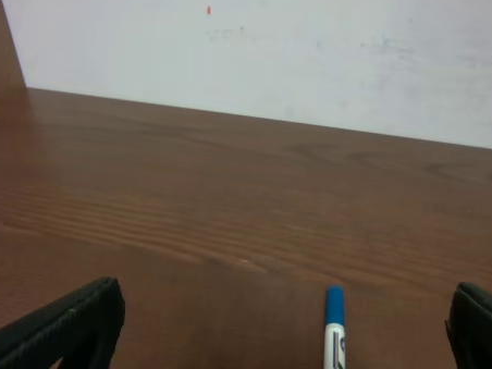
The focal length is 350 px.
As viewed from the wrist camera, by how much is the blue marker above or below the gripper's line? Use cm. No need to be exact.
Down: 15 cm.
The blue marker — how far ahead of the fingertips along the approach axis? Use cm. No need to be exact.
10 cm.
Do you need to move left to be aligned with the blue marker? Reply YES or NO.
NO.
